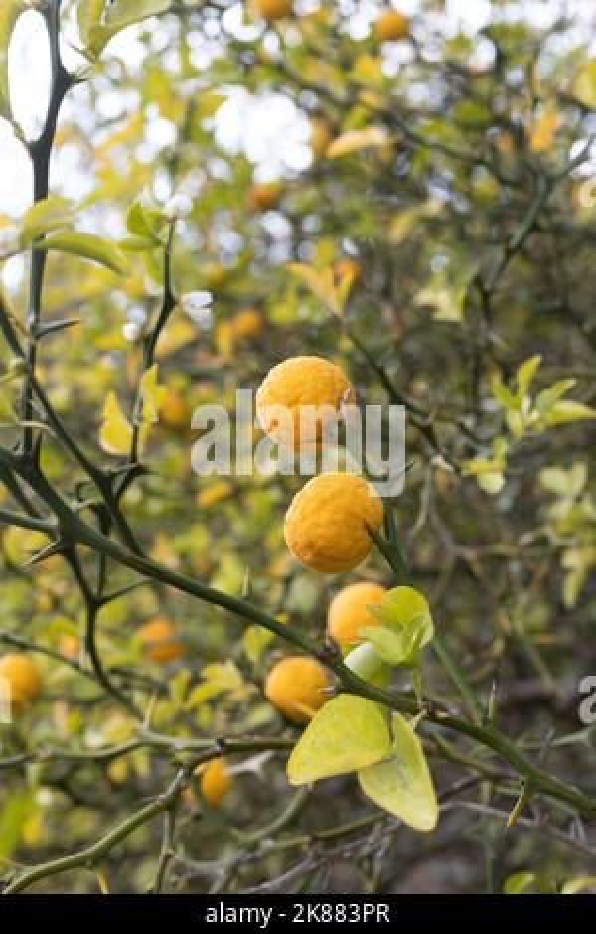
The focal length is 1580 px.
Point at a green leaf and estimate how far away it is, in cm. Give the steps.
Pixel: (404, 781)
Edges: (394, 714), (416, 829)
Size in pixels = sqrt((416 - 394)**2 + (829 - 714)**2) = 117 px
Actual size ~ 4.5 cm
Depth = focal length * actual size / size in pixels = 1580 * 4.5 / 117 = 60.8 cm
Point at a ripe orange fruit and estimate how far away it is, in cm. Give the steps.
Pixel: (332, 521)
Edges: (304, 565), (362, 477)
Size in pixels = sqrt((362 - 304)**2 + (565 - 477)**2) = 105 px
Actual size ~ 4.3 cm
Depth = focal length * actual size / size in pixels = 1580 * 4.3 / 105 = 64.7 cm
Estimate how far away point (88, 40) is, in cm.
68.3
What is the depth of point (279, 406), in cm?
66.3
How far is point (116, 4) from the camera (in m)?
0.701
